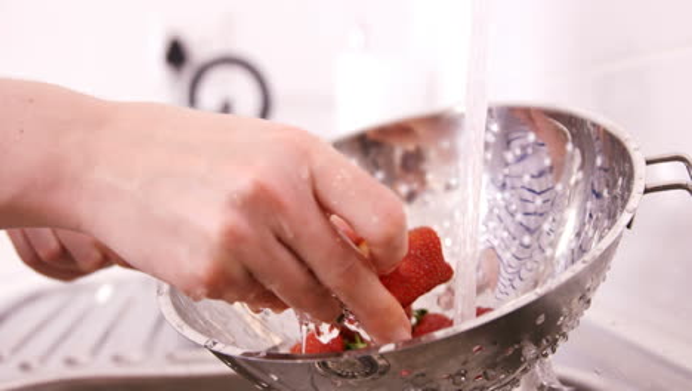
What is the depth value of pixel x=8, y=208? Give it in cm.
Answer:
38.6 centimeters.
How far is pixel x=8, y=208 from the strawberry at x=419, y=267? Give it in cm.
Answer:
15.6 centimeters.
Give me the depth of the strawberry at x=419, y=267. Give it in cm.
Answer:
42.6 centimeters.
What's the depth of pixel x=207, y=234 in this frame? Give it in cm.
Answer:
34.2 centimeters.
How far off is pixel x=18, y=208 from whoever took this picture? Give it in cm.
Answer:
38.6 centimeters.
